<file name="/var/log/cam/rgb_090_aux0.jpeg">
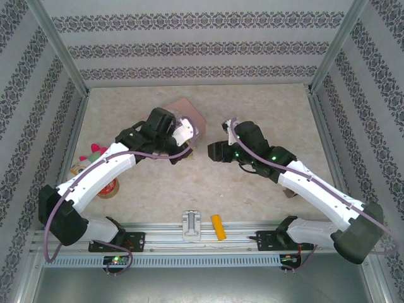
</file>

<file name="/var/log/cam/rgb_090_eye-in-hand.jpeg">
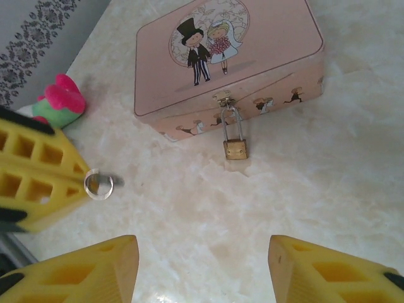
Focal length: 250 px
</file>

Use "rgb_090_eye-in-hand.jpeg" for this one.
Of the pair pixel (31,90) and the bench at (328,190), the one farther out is pixel (31,90).
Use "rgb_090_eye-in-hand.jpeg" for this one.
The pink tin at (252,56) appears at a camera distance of 28.7 cm.
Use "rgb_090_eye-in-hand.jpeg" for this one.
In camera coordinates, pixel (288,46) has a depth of 27.2 cm.
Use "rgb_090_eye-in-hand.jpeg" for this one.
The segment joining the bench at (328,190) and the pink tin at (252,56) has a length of 17.7 cm.
